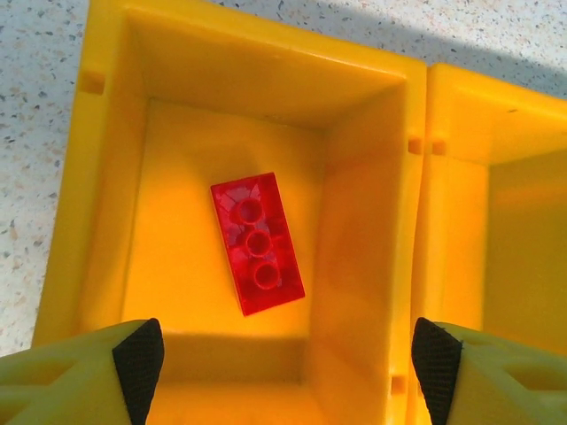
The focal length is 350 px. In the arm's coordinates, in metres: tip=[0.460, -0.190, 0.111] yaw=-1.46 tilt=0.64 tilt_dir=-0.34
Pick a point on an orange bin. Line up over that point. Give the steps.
Orange bin: pixel (201, 95)
Spot straight below the gripper: (241, 297)
Gap right in the image ≈ -0.022 m
Gap up in the image ≈ 0.096 m
Image right, in the arm's axes = (cos(yaw), sin(yaw)) = (cos(-1.46), sin(-1.46)) = (0.111, -0.994)
Image up, in the arm's axes = (-sin(yaw), cos(yaw)) = (0.994, 0.111)
Move = gap right × image right + gap up × image up = -0.022 × (0.111, -0.994) + 0.096 × (0.994, 0.111) = (0.093, 0.033) m
New position = tip + move = (0.460, -0.190) + (0.093, 0.033) = (0.553, -0.157) m
Distance to move = √(0.093² + 0.033²) = 0.099 m
Lined up before moving (within 0.02 m)? 0.099 ≥ 0.02, so no
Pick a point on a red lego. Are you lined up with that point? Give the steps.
Red lego: pixel (249, 207)
Spot straight below the gripper: (241, 297)
Gap right in the image ≈ 0.003 m
Gap up in the image ≈ 0.043 m
Image right, in the arm's axes = (cos(yaw), sin(yaw)) = (cos(-1.46), sin(-1.46)) = (0.111, -0.994)
Image up, in the arm's axes = (-sin(yaw), cos(yaw)) = (0.994, 0.111)
Move = gap right × image right + gap up × image up = 0.003 × (0.111, -0.994) + 0.043 × (0.994, 0.111) = (0.043, 0.002) m
New position = tip + move = (0.460, -0.190) + (0.043, 0.002) = (0.503, -0.188) m
Distance to move = √(0.043² + 0.002²) = 0.043 m
Lined up (within 0.02 m)? 0.043 ≥ 0.02, so no
